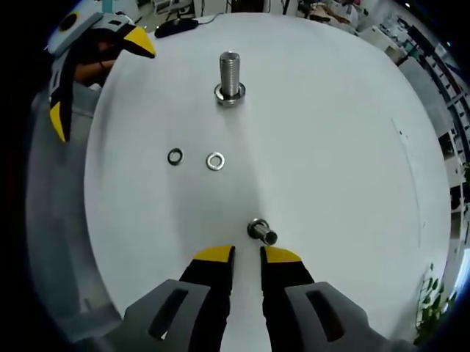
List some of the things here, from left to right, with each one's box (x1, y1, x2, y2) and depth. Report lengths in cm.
1. silver metal washer: [167, 148, 184, 166], 15.7 cm
2. silver metal washer: [206, 152, 225, 171], 15.7 cm
3. silver metal bolt: [214, 51, 246, 106], 14.9 cm
4. silver metal washer: [214, 83, 246, 107], 15.6 cm
5. silver metal bolt: [247, 219, 278, 246], 12.9 cm

